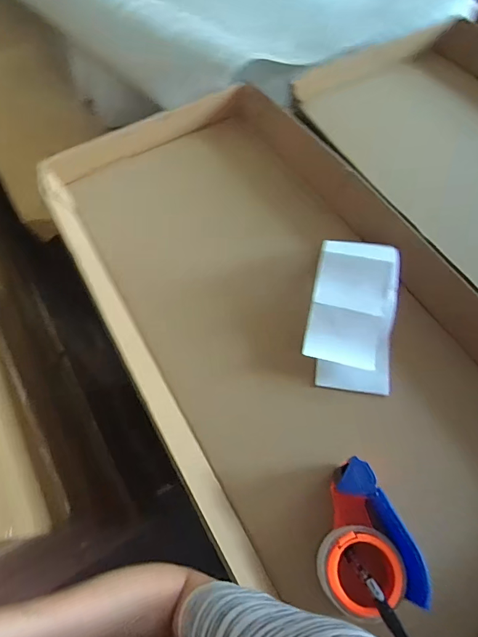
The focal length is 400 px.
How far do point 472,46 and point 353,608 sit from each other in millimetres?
1218

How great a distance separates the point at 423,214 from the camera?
1.14 m

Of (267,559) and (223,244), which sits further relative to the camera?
(223,244)

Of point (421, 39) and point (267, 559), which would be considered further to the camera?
point (421, 39)

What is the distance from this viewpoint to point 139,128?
742 millimetres

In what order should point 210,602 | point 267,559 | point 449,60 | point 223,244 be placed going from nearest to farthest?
point 210,602, point 267,559, point 223,244, point 449,60

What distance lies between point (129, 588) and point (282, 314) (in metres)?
0.41

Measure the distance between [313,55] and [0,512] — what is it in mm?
1052

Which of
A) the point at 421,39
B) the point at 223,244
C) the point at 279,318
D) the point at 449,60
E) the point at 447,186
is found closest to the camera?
the point at 279,318

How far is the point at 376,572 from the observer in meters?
0.42

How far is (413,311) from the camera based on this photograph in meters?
0.63

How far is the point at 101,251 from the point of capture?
2.558ft

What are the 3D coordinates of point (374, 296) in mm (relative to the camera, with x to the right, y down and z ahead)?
(194, -31, 570)

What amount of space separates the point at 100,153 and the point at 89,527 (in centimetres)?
75.5

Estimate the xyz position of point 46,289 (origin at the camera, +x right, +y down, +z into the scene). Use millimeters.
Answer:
(-571, -85, 1184)

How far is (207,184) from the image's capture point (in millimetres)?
714

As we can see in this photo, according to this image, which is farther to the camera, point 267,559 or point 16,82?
point 16,82

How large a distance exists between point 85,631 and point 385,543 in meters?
0.30

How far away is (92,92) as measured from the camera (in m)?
1.09

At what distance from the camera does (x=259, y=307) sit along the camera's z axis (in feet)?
2.20

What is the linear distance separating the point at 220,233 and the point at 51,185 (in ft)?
0.98

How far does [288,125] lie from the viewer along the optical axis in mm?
758

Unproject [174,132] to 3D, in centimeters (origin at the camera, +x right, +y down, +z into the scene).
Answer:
(-12.3, -35.6, 76.6)
